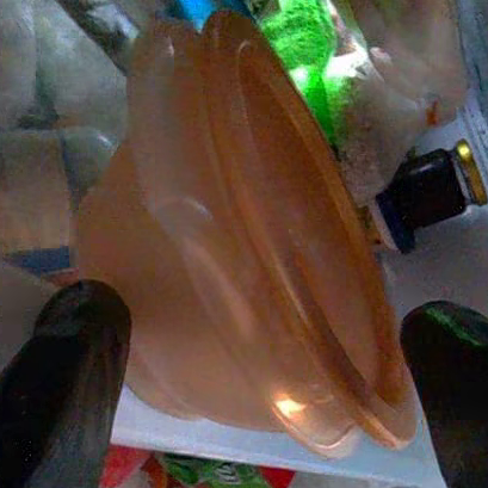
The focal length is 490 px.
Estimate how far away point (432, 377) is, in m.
0.09
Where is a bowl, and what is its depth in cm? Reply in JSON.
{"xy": [244, 252], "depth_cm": 8.0}
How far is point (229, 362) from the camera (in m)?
0.09
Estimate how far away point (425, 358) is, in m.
0.09
